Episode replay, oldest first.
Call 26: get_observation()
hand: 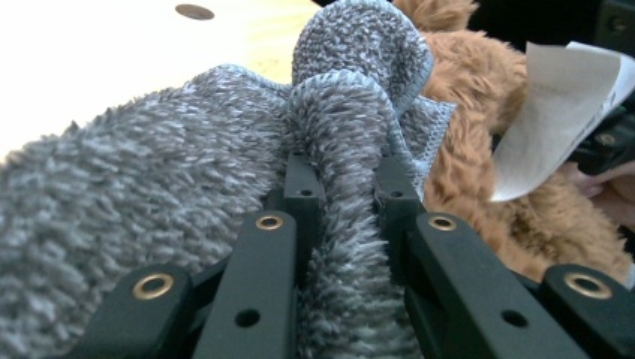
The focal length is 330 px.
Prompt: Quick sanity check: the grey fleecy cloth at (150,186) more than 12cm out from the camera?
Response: No.

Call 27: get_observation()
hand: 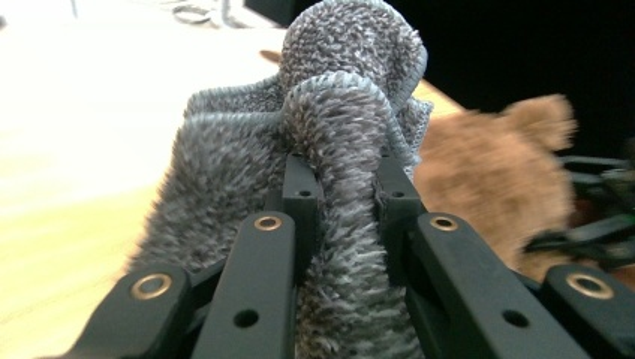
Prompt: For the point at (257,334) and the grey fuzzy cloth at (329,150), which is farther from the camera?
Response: The grey fuzzy cloth at (329,150).

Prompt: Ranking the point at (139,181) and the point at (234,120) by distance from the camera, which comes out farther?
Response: The point at (139,181).

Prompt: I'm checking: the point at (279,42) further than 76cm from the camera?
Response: No.

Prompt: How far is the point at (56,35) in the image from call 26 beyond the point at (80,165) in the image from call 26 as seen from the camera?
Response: 21.5cm.

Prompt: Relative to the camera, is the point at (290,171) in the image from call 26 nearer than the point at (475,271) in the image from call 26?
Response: No.

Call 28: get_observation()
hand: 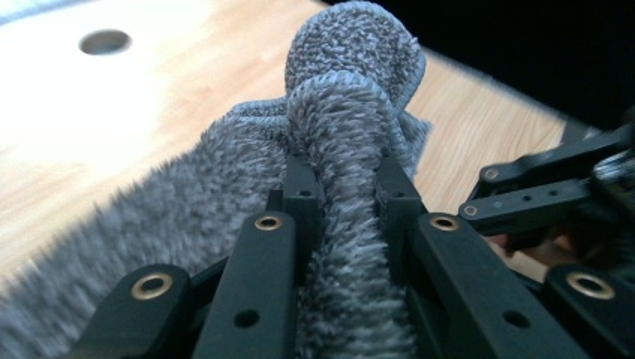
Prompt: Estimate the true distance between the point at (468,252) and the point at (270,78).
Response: 30.4cm.

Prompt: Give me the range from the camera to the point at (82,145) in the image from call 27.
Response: 25.9cm.

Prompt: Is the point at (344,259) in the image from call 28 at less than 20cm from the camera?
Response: Yes.

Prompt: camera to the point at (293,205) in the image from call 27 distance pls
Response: 8.5cm.

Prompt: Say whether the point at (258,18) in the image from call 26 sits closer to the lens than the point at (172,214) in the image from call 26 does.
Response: No.

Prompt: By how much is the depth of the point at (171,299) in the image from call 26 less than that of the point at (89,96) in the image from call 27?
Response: 24.5cm.

